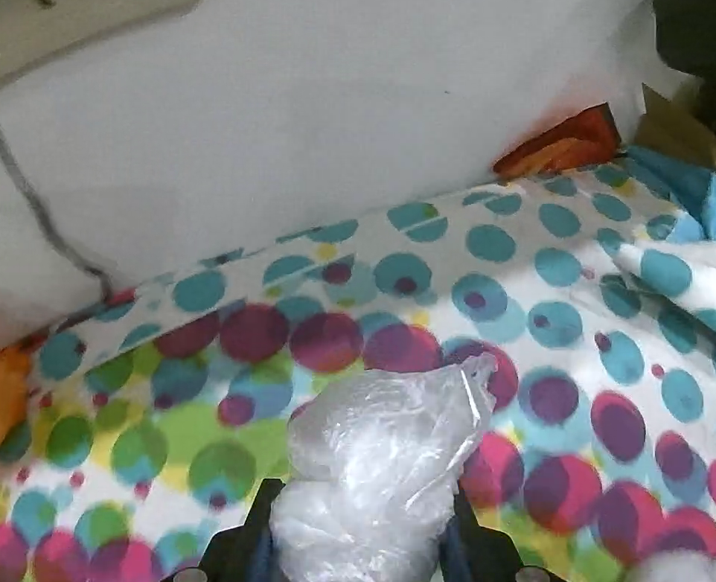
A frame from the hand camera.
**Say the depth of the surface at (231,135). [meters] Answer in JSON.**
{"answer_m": 0.168}

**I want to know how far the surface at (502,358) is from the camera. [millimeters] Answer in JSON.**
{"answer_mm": 168}

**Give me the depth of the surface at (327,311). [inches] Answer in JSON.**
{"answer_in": 7.2}

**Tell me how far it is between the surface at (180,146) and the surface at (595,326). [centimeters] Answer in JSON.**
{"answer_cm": 18.2}

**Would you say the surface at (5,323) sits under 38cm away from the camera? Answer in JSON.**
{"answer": true}

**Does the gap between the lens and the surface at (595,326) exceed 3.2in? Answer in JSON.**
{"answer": true}

